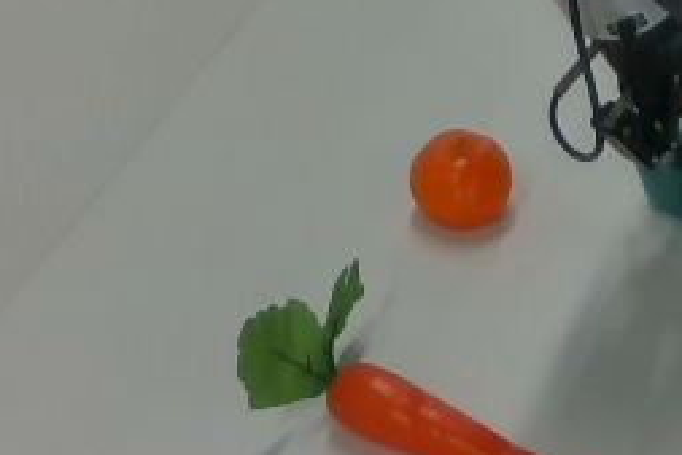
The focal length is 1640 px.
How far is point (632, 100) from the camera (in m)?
1.10
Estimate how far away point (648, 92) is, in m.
1.10
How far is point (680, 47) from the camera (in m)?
1.06
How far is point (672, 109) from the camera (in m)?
1.11
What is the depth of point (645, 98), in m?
1.10
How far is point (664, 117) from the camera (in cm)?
112.3
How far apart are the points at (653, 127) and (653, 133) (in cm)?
0.8
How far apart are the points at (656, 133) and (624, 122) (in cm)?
5.6
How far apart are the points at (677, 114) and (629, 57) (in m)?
0.08
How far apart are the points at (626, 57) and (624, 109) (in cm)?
4.8
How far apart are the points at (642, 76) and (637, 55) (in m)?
0.03
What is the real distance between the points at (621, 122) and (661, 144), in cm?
5.8
